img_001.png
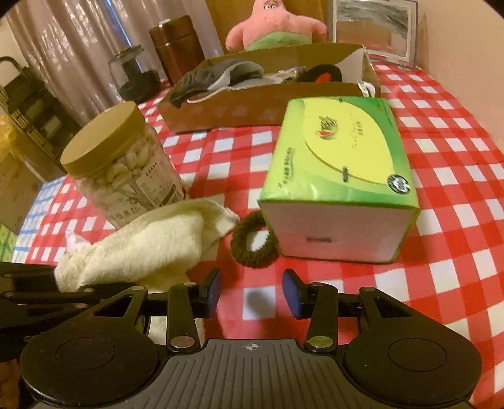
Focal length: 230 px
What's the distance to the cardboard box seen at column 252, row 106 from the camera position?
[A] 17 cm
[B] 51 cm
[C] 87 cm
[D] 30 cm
D
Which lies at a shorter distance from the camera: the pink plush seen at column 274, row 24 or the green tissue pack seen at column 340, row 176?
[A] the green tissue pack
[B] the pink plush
A
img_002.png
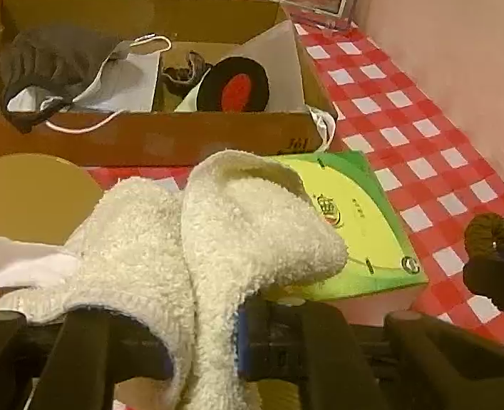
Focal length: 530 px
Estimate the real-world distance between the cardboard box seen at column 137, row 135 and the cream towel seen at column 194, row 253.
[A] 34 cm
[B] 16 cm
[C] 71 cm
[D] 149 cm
A
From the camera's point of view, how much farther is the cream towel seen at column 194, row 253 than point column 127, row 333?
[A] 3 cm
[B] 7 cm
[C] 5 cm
A
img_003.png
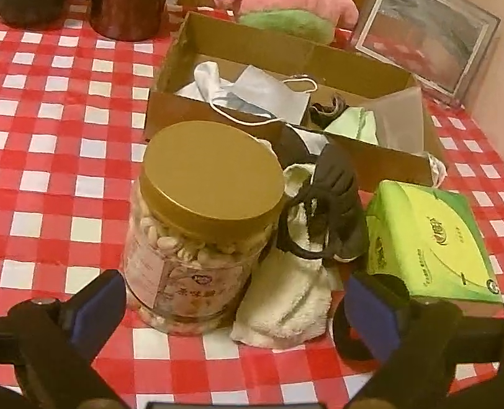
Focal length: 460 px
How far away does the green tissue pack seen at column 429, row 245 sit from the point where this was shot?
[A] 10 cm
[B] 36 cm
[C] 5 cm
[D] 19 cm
B
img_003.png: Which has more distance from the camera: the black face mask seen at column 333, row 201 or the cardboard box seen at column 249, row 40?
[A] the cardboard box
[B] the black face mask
A
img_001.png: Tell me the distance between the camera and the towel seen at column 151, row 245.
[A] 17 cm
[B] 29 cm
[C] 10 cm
A
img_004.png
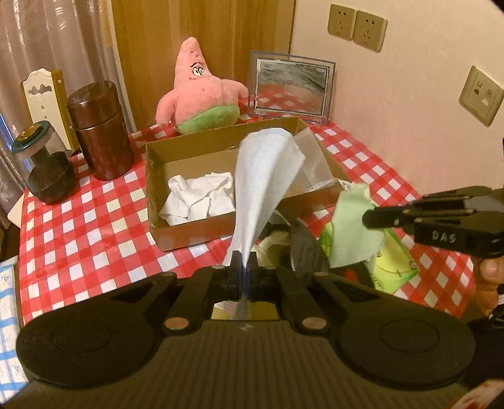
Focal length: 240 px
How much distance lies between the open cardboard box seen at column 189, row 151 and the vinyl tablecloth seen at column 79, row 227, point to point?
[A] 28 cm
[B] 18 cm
A
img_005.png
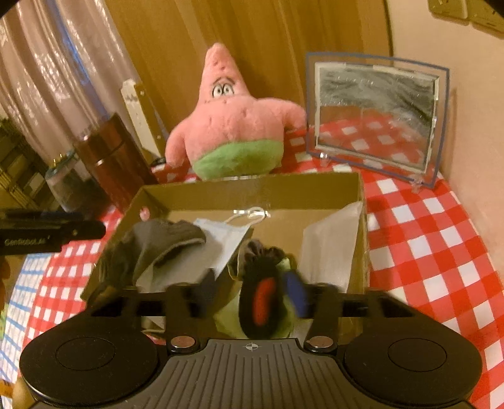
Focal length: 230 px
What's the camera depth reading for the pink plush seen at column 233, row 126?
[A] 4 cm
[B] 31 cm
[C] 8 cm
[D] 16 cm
B
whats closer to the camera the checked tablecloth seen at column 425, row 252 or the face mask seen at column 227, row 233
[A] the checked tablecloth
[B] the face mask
A
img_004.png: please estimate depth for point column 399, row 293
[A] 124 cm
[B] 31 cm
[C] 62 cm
B
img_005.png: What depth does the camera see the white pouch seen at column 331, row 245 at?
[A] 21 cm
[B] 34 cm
A
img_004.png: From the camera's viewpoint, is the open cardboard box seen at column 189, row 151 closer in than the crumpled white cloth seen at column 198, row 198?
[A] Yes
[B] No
B
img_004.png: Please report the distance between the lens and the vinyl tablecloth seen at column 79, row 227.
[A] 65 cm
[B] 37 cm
B
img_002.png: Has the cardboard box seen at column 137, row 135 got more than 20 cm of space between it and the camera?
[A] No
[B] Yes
B
